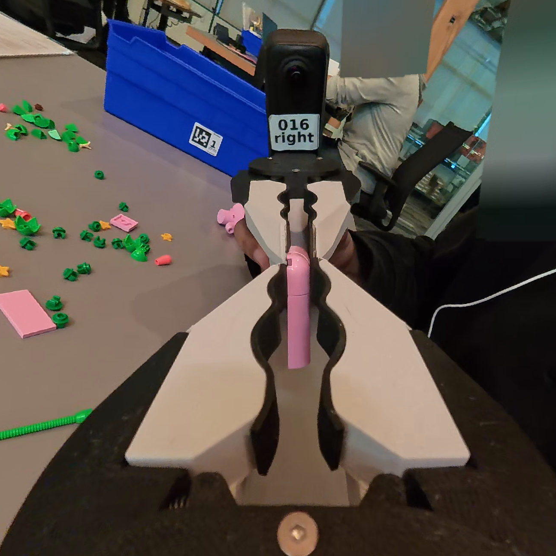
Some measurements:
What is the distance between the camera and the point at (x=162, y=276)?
The depth is 0.279 m.
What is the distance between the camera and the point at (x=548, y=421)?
The depth is 0.193 m.
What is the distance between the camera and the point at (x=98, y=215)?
The depth is 0.305 m.
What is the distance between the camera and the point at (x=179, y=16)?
The depth is 4.230 m.
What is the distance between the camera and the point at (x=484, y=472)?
The depth is 0.057 m.
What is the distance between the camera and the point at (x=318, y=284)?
The depth is 0.121 m.
